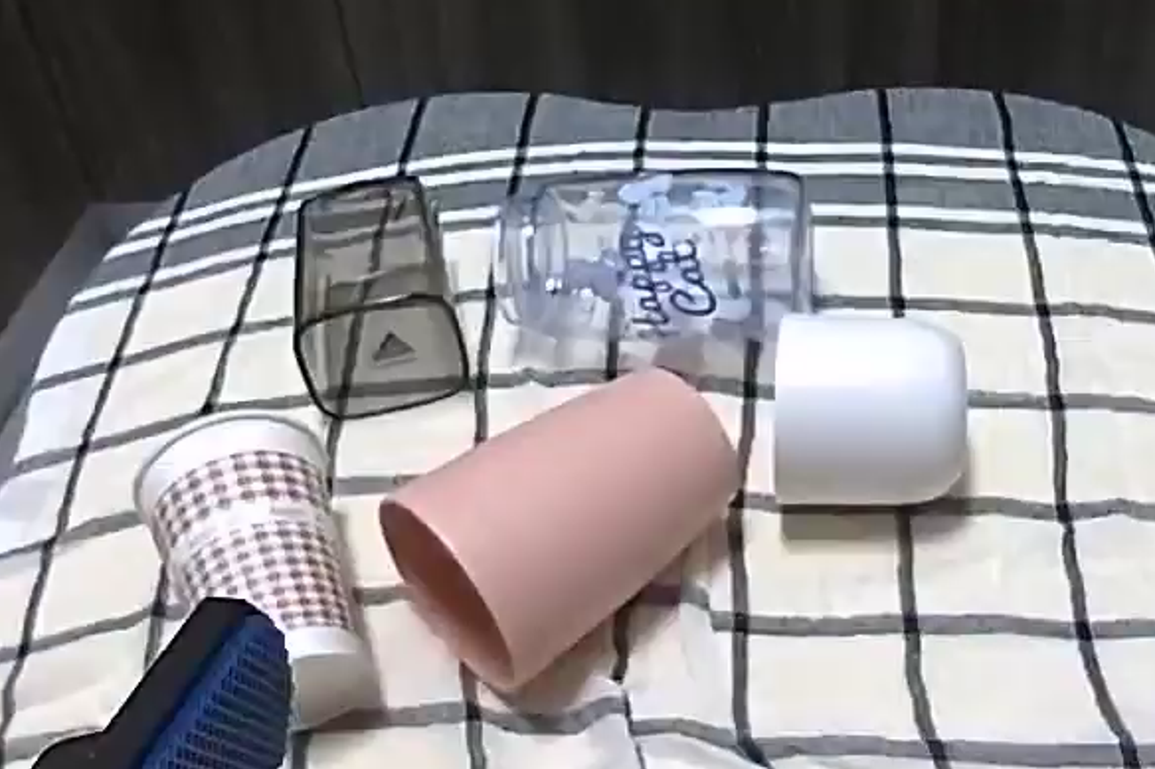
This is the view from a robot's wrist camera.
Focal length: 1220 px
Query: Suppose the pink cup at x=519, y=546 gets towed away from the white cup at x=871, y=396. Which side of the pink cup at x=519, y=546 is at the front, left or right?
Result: Left
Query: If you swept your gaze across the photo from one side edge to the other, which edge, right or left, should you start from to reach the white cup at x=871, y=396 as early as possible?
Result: Right
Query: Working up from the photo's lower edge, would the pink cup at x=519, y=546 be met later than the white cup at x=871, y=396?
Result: No
